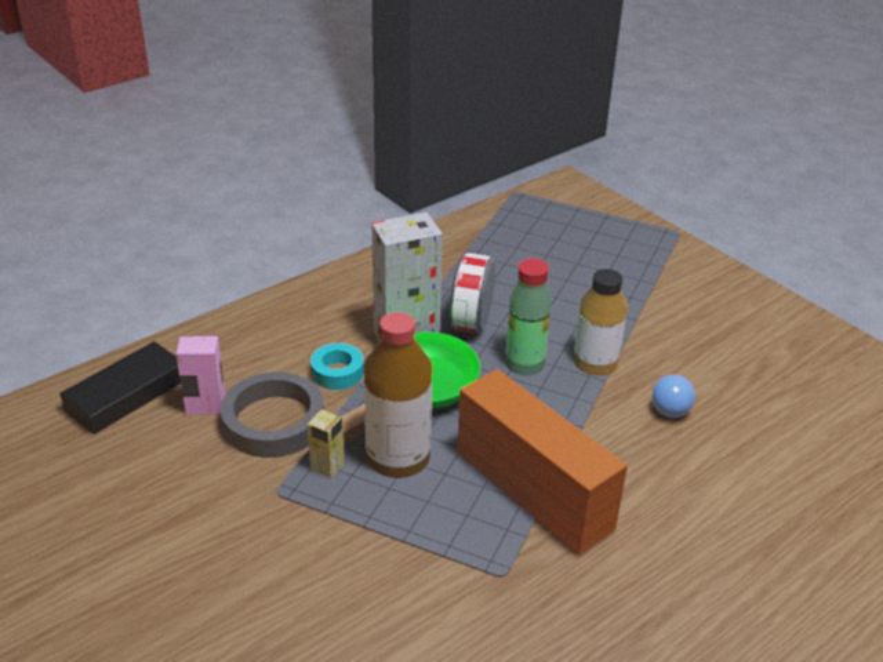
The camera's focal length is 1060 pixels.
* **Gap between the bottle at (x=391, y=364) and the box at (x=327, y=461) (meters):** 0.022
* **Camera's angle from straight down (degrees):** 52
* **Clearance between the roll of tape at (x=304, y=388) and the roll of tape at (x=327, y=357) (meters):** 0.019
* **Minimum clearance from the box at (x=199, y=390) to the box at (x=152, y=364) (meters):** 0.023
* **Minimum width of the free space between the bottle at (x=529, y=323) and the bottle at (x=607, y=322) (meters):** 0.031
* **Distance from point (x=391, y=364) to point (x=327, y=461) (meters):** 0.124
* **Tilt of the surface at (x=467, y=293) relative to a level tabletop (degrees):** 55
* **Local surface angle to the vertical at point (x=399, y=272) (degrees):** 0
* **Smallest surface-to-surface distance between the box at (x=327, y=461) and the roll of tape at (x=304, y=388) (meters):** 0.022
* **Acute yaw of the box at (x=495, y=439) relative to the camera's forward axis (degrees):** 41
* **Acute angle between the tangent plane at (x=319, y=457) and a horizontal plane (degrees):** 90
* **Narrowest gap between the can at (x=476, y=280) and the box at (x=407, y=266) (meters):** 0.010
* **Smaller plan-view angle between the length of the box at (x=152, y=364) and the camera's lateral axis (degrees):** 49
